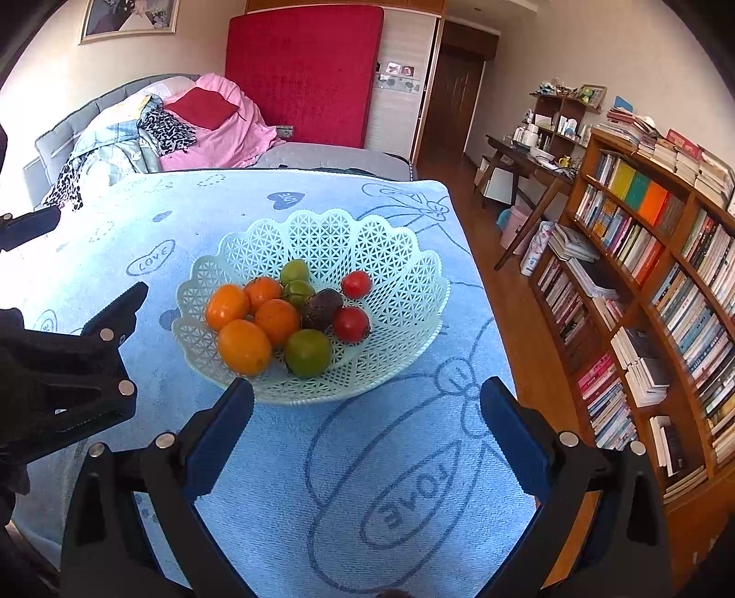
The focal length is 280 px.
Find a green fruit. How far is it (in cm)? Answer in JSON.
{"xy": [307, 352], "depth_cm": 19.1}
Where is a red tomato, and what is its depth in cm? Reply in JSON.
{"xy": [350, 322], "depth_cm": 21.8}
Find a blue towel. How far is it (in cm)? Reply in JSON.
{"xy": [389, 486], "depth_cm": 15.5}
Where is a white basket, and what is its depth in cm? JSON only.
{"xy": [404, 304], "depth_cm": 24.2}
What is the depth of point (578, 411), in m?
0.99
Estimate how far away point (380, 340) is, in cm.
22.8
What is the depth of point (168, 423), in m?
0.16
